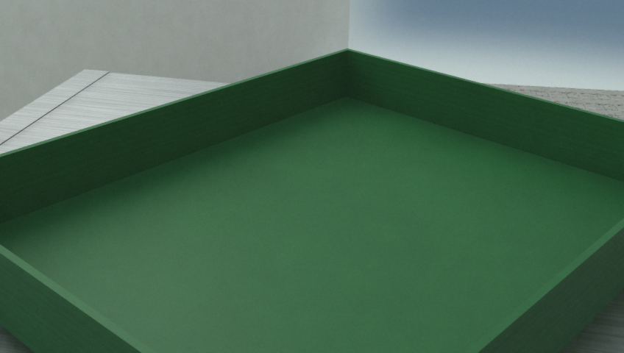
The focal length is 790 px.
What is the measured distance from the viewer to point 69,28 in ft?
10.617

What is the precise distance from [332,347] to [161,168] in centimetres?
13.5

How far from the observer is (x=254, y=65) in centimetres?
452.5

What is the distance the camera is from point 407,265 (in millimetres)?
259

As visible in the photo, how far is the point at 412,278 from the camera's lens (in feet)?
0.827

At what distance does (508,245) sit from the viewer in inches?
10.70

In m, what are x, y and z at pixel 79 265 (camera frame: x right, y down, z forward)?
(-0.075, 0.029, 0.255)

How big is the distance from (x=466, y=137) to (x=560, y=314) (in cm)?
15.6

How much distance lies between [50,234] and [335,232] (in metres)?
0.099

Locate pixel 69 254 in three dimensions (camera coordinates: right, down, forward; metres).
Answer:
(-0.080, 0.026, 0.262)

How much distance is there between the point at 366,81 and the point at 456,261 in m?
0.155

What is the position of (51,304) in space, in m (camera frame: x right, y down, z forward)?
(-0.066, 0.033, 0.202)

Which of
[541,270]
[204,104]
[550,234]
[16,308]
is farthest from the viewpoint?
[204,104]

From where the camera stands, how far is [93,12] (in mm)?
3330

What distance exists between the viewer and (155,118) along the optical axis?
1.044 feet

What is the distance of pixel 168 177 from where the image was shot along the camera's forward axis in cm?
31.7

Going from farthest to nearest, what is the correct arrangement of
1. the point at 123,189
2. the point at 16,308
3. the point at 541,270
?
1. the point at 123,189
2. the point at 541,270
3. the point at 16,308

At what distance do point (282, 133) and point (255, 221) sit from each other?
8.5 cm

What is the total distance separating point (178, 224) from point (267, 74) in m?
0.104

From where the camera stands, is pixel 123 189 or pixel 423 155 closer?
pixel 123 189

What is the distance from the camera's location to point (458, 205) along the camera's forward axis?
0.980 feet

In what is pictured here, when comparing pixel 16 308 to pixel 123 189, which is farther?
pixel 123 189
